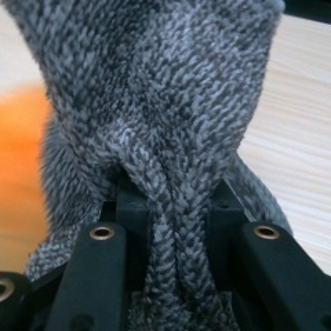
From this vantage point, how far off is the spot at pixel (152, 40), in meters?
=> Approximately 0.075 m
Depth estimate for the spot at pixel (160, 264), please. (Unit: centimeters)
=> Approximately 7.7 cm
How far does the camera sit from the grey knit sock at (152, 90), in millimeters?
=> Approximately 77 mm
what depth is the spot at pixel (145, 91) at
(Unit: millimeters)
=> Approximately 78 mm
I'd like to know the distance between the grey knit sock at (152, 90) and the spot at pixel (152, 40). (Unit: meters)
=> Approximately 0.012 m
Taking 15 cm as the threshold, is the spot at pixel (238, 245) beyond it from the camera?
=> No
